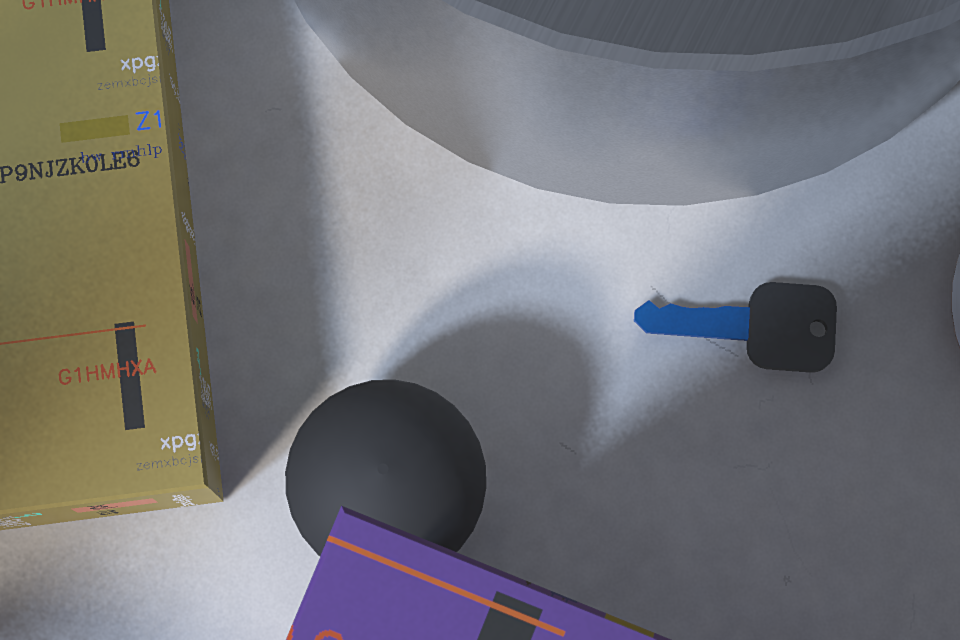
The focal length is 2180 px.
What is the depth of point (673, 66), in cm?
38.2
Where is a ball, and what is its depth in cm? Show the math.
Pixel: (387, 464)
Edge pixels: (286, 469), (485, 463)
Span in pixels = √((485 − 286)² + (469 − 463)²) = 199 px
Physical span ≈ 4.2 cm
Depth = focal length × physical span ÷ span in pixels = 2180 × 4.2 ÷ 199 = 46.0 cm
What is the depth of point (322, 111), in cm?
49.9
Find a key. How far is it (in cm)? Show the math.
Pixel: (759, 325)
Edge pixels: (634, 315), (835, 330)
Span in pixels = √((835 − 634)² + (330 − 315)²) = 202 px
Physical span ≈ 4.5 cm
Depth = focal length × physical span ÷ span in pixels = 2180 × 4.5 ÷ 202 = 48.6 cm
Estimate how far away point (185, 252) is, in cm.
46.6
